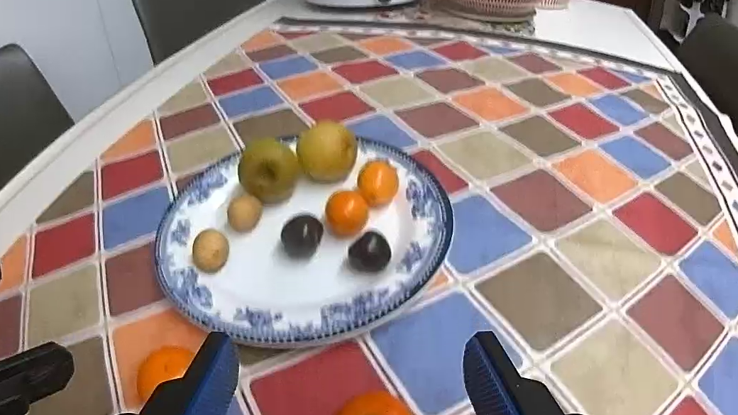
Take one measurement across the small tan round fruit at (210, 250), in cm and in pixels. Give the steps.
Real span ≈ 2.9 cm
Edge pixels: (210, 228), (210, 272)
Span in pixels = 272 − 228 = 44 px
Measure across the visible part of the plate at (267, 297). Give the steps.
Real span ≈ 21.0 cm
Edge pixels: (155, 262), (452, 228)
Span in pixels = √((452 − 155)² + (262 − 228)²) = 299 px
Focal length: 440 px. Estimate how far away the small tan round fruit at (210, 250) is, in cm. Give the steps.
Depth = focal length × real span ÷ span in pixels = 440 × 2.9 ÷ 44 = 29.0 cm
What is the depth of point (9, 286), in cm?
29.1
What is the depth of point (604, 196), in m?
0.334
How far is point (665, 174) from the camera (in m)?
0.354
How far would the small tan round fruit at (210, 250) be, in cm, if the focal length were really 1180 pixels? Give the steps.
Depth = focal length × real span ÷ span in pixels = 1180 × 2.9 ÷ 44 = 77.8 cm
